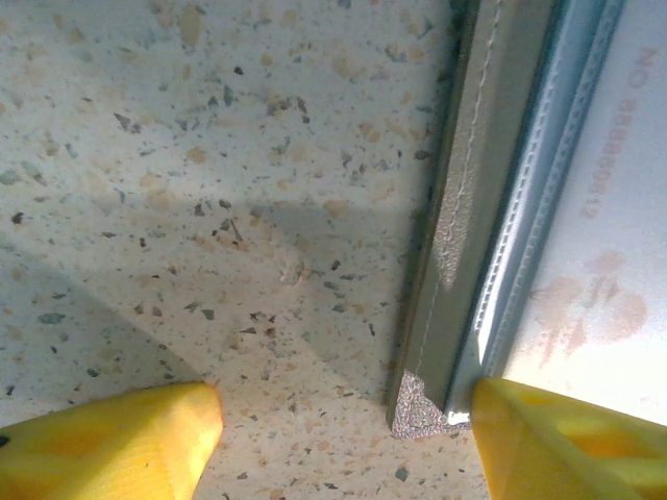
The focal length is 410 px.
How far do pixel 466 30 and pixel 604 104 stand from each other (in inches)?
1.15

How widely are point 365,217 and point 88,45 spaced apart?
5.3 cm

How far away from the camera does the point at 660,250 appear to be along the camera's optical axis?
83mm

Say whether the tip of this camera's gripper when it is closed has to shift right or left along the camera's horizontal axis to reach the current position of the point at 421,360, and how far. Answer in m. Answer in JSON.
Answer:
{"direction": "right", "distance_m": 0.018}

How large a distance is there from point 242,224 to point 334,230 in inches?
0.68

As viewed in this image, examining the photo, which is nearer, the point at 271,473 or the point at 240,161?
the point at 240,161

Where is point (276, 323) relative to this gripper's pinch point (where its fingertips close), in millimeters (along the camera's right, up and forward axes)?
(-13, 19, -9)

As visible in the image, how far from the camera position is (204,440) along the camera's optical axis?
0.090m

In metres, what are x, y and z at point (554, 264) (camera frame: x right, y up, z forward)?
(0.045, -0.003, 0.081)

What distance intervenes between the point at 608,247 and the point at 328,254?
56 mm

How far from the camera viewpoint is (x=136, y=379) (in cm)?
8.5

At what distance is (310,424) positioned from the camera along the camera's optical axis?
3.74 inches

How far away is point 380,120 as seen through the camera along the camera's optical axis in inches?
2.81

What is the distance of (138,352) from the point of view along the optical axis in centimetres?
8.2

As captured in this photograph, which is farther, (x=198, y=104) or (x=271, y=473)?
(x=271, y=473)

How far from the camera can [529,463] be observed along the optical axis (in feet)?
0.222

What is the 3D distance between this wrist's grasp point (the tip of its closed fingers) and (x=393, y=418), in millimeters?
15

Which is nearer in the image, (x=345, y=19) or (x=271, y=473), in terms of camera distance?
(x=345, y=19)

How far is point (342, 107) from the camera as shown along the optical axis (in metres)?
0.070

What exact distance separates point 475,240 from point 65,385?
88 mm

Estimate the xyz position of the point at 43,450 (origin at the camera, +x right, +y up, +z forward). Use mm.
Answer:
(-44, -31, 62)

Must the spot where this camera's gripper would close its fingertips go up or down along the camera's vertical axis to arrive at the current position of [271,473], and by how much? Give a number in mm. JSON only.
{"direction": "down", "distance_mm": 21}

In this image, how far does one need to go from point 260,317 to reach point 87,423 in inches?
1.38

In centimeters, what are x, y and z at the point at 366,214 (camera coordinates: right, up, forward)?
(0.6, 0.7, 7.7)

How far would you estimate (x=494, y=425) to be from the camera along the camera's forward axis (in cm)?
8.2
